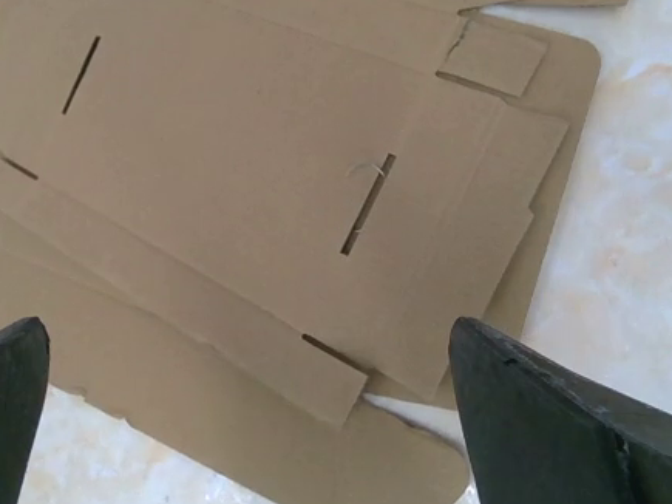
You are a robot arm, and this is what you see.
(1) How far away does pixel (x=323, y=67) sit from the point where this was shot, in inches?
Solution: 12.7 in
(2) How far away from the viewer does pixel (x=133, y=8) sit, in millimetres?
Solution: 368 mm
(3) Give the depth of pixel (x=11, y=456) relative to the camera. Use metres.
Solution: 0.119 m
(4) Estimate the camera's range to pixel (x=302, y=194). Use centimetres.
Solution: 31.9 cm
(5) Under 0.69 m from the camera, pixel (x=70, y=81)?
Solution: Yes
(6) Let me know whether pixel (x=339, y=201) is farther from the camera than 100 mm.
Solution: Yes
